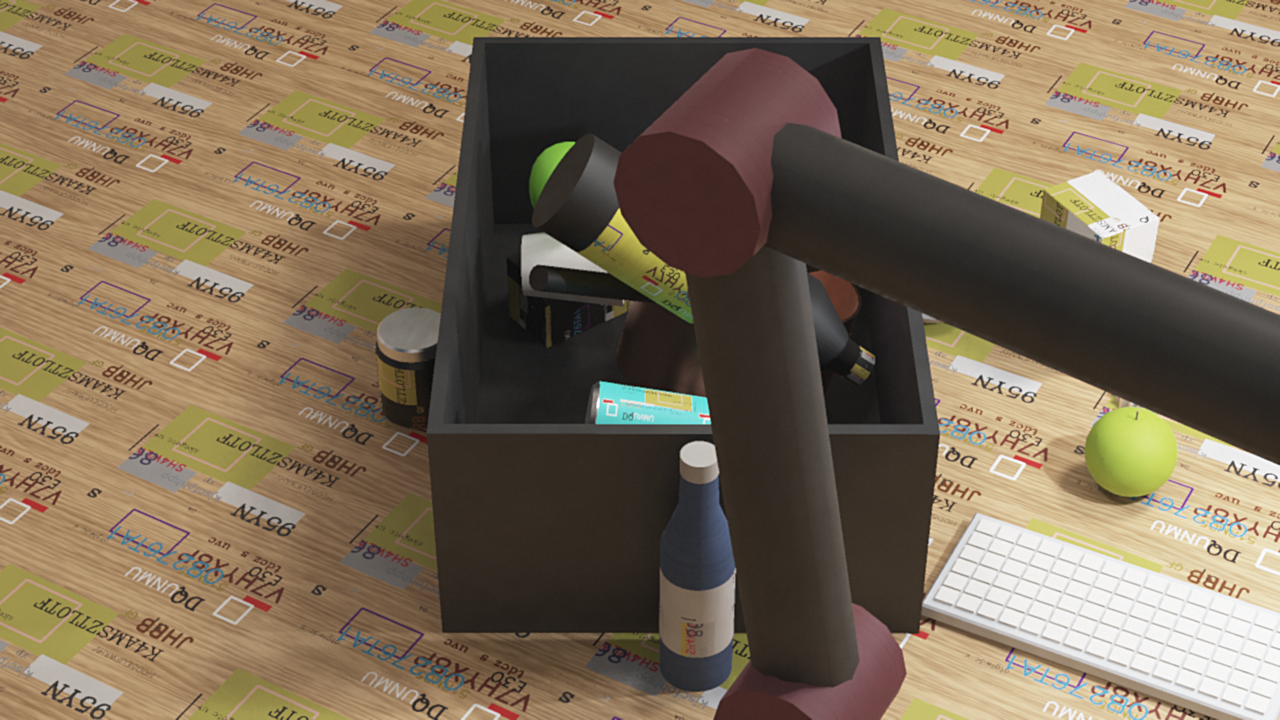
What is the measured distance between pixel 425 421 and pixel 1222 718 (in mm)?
757

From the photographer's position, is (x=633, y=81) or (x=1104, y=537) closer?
(x=1104, y=537)

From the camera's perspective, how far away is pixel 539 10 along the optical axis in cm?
273.2

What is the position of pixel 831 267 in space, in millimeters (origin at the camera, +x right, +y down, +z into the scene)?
(113, -55, 1355)

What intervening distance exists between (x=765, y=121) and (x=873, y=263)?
0.358ft

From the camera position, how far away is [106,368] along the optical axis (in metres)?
2.203

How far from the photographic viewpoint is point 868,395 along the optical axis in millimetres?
2165

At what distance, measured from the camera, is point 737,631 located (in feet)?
6.313

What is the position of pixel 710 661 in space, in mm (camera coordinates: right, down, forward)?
(57, 244, 1855)

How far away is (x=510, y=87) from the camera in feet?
7.481

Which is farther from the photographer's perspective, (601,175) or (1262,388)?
(601,175)

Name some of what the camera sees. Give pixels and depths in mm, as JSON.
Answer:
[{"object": "jar", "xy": [407, 365], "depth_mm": 2082}, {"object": "bottle", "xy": [697, 579], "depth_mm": 1794}]

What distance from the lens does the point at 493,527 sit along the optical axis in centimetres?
185.1

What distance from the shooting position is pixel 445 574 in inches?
74.19

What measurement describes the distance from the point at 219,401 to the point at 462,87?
0.589 meters

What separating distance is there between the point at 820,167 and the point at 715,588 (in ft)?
1.795

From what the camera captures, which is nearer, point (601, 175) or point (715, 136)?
point (715, 136)

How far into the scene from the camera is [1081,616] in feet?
6.299
